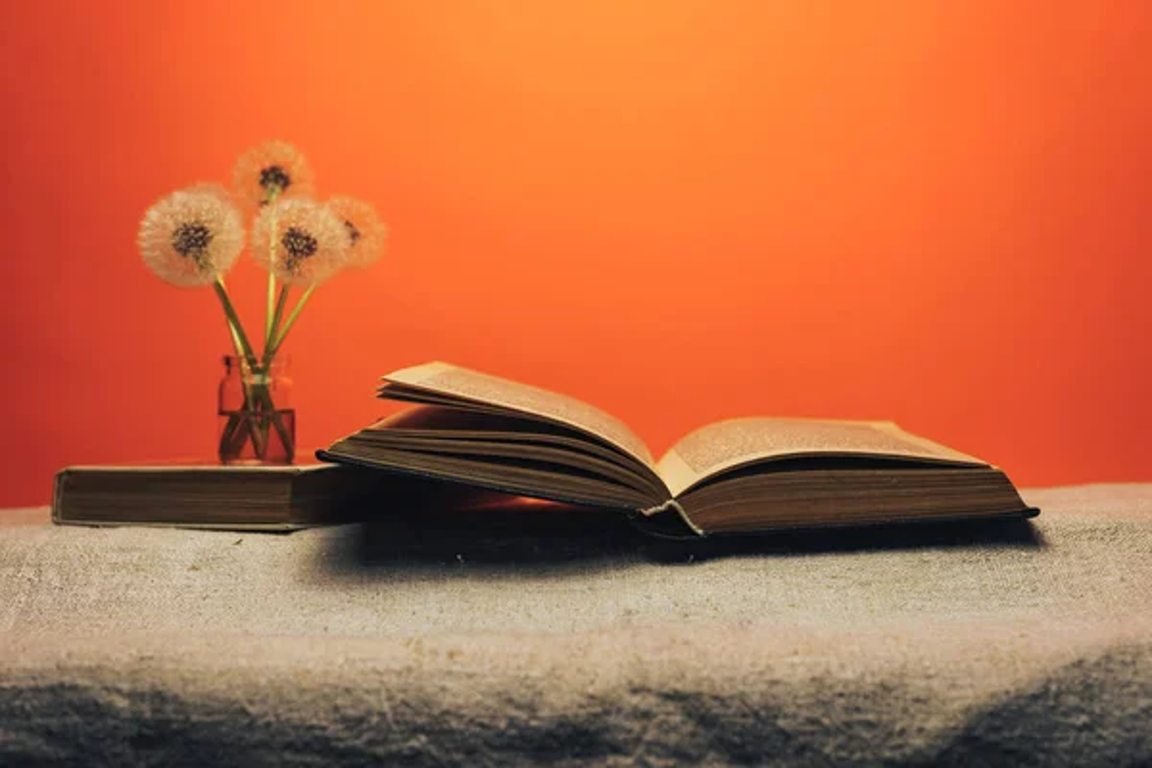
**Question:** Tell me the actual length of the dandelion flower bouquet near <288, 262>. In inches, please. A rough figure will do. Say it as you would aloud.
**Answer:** five inches

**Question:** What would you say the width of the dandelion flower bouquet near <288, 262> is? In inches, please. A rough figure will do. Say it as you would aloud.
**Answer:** four inches

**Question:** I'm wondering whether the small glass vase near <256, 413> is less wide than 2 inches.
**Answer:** yes

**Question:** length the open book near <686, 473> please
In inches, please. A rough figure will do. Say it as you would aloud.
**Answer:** ten inches

